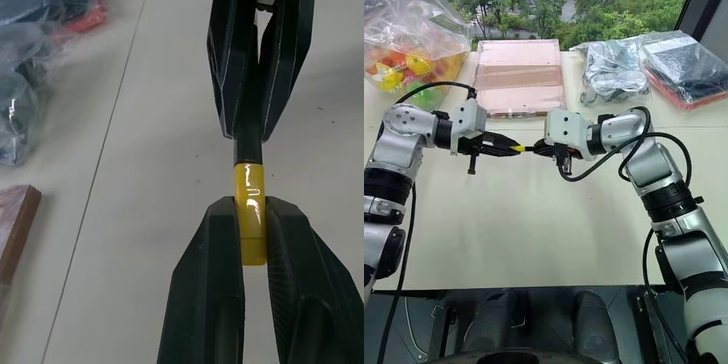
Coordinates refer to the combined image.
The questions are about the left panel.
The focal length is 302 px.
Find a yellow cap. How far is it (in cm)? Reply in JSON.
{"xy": [251, 216], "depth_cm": 9.7}
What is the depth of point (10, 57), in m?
0.327
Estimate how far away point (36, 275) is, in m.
0.230
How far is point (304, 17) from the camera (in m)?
0.111
